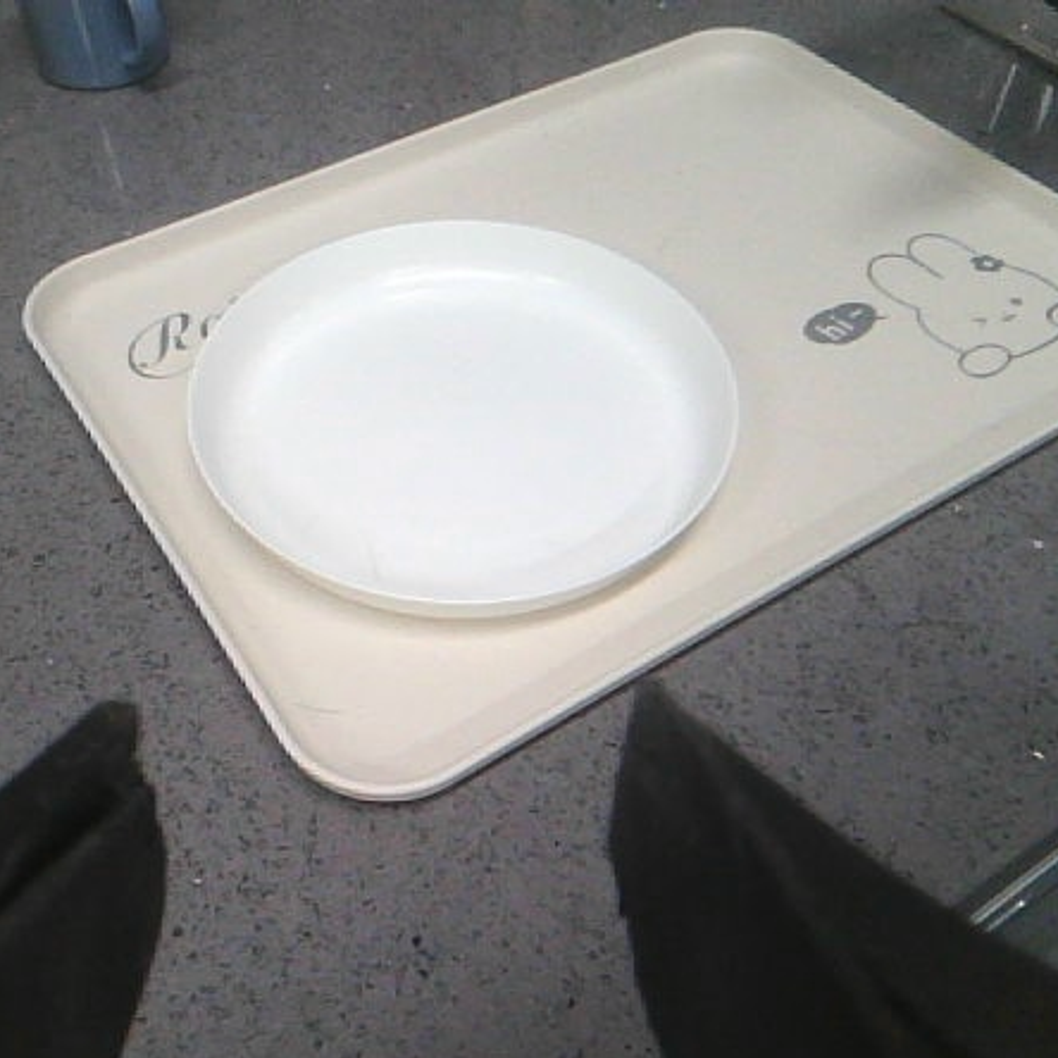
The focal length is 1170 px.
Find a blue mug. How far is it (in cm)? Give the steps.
Pixel: (91, 41)
Edge pixels: (32, 44), (167, 44)
Span in pixels = 167 - 32 = 135 px
Real span ≈ 6.4 cm
Distance = focal length * real span / span in pixels = 1170 * 6.4 / 135 = 55.5 cm
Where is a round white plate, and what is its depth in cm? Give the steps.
Pixel: (468, 418)
Edge pixels: (189, 419), (735, 419)
Span in pixels = 735 - 189 = 546 px
Real span ≈ 18.0 cm
Distance = focal length * real span / span in pixels = 1170 * 18.0 / 546 = 38.6 cm
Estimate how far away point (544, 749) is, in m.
0.32
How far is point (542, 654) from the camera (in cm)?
34.2
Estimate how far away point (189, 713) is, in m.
0.33
